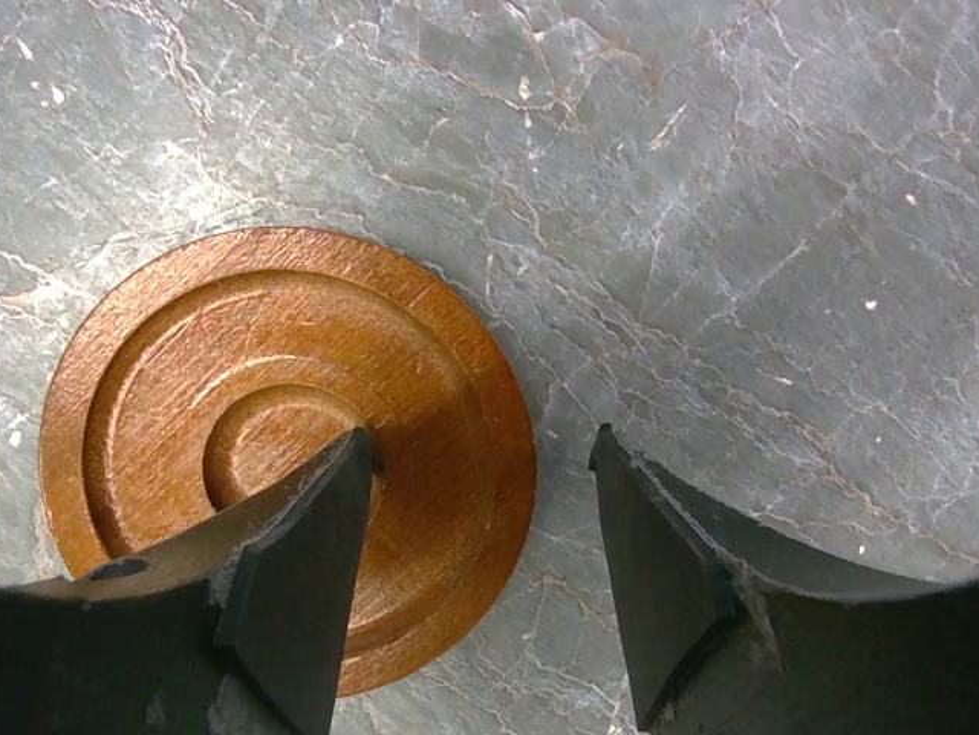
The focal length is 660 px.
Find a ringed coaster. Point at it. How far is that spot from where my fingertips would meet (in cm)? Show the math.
Where the fingertips would meet: pixel (482, 444), depth ~ 15.0 cm
Ringed coaster: pixel (283, 337), depth ~ 14.9 cm
Ahead = object depth - fingertip depth = 14.9 - 15.0 = -0.1 cm
Right of the fingertips ~ -4.5 cm
Down from the fingertips ~ -2.4 cm
Straight-line distance = sqrt(ahead**2 + right**2 + down**2) = sqrt((-0.1)**2 + (-4.5)**2 + (-2.4)**2) = 5.1 cm
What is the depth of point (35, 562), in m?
0.158
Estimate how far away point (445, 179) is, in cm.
14.9
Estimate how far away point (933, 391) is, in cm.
16.3
